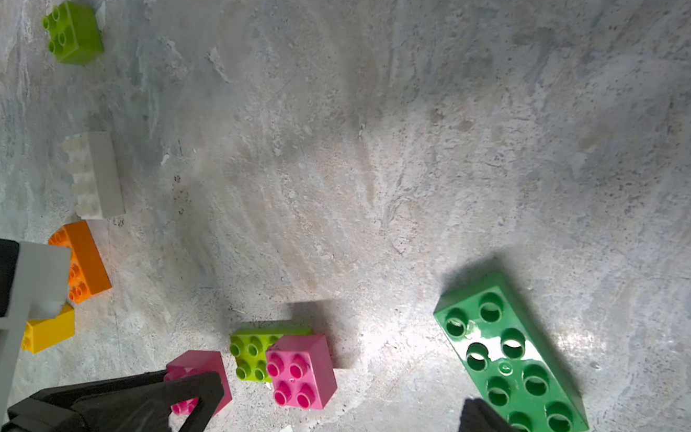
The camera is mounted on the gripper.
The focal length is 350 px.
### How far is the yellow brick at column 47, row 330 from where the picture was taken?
0.314 meters

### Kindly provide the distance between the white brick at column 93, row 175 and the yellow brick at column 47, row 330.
0.175 meters

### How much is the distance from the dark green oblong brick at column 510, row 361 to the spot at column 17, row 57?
0.447 meters

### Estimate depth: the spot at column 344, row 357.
0.213 meters

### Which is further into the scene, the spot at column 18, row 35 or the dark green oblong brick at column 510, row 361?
The spot at column 18, row 35

